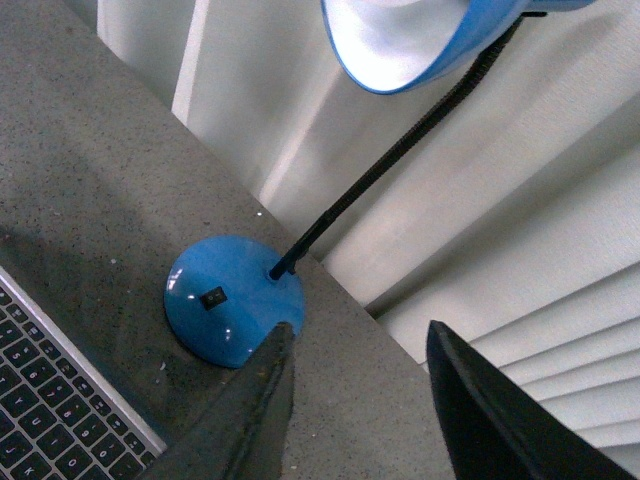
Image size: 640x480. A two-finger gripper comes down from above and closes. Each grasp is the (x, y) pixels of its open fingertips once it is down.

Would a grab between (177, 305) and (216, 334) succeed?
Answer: No

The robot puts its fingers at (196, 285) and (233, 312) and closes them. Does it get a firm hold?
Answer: Yes

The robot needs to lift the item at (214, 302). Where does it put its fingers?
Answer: [[199, 287], [221, 320]]

